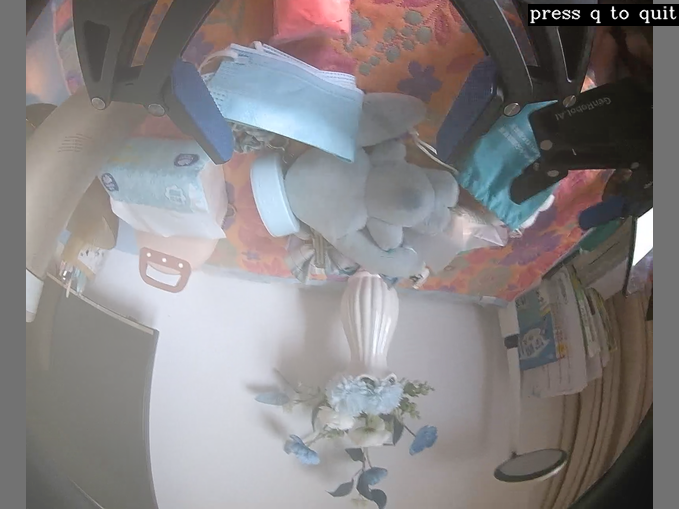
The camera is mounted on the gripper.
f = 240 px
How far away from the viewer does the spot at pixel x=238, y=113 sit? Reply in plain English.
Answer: 10.1 cm or so.
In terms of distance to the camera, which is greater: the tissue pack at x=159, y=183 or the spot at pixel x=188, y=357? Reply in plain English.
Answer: The spot at pixel x=188, y=357, it's more distant.
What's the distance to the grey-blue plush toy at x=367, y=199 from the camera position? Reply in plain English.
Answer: Maybe 17.1 cm.
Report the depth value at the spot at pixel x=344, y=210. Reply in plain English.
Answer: The spot at pixel x=344, y=210 sits about 17.5 cm away.
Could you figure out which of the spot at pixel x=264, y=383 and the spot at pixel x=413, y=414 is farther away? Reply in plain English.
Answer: That would be the spot at pixel x=264, y=383.
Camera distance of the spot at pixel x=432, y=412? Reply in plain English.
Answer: It's roughly 36.4 cm from the lens.
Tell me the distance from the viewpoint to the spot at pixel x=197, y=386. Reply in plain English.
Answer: It's 33.1 cm away.
